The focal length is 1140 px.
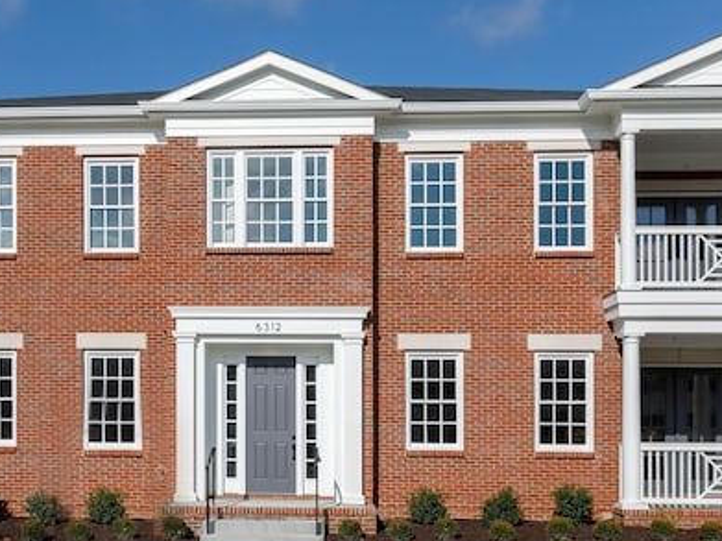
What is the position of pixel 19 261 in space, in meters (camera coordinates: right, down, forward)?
(-5.53, -0.15, 18.10)

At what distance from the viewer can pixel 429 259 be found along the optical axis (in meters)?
18.1

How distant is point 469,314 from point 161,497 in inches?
222

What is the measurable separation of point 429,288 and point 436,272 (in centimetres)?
29

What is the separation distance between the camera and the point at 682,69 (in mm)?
17683

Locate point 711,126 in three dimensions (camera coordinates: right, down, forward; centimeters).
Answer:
(522, -215, 1738)

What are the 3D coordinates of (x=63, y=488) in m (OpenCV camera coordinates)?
(-4.74, 3.48, 17.86)

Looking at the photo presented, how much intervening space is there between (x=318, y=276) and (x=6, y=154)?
5534mm

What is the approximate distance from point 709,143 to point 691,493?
553 cm

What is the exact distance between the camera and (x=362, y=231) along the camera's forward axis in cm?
1747

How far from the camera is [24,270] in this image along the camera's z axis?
18105mm

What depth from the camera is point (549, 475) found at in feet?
58.9

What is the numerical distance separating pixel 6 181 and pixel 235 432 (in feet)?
18.3

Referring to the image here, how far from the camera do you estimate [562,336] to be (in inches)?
714

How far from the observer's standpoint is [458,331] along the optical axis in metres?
18.1

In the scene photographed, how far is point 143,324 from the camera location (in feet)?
59.2

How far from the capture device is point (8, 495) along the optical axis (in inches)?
704

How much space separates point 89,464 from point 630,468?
8.37m
